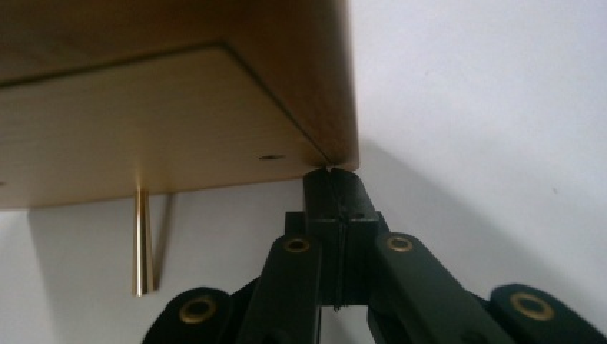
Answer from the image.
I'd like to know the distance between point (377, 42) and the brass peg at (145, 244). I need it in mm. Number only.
152

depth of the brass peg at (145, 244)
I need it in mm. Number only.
133

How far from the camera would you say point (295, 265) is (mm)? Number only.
63

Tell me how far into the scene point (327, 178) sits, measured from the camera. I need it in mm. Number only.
95

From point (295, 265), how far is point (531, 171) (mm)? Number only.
106

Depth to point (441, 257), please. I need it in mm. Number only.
109

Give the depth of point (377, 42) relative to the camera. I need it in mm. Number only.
168

